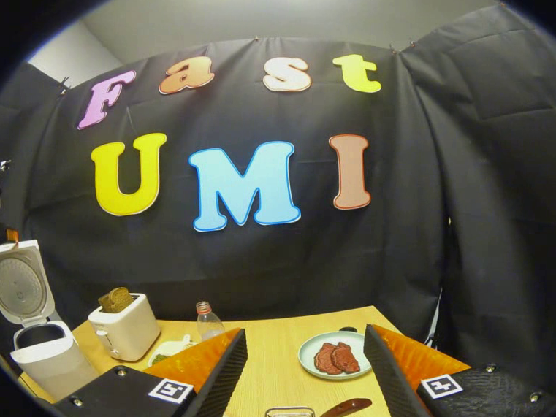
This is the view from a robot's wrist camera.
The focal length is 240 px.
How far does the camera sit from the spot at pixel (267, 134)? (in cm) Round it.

Around 77 centimetres.

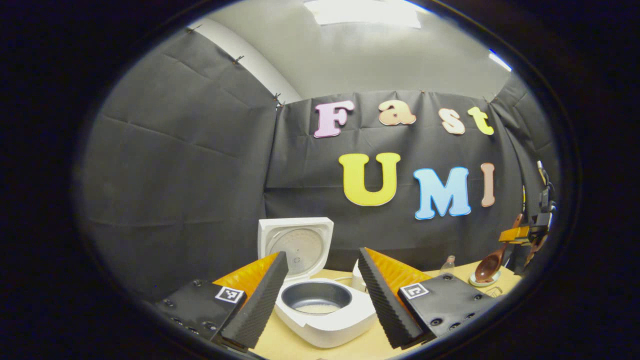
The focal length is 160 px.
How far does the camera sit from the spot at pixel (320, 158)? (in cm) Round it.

Around 102 centimetres.

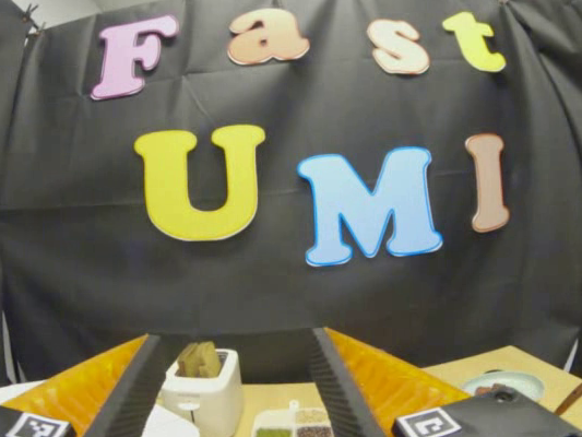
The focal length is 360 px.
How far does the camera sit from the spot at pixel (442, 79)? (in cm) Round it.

Around 93 centimetres.

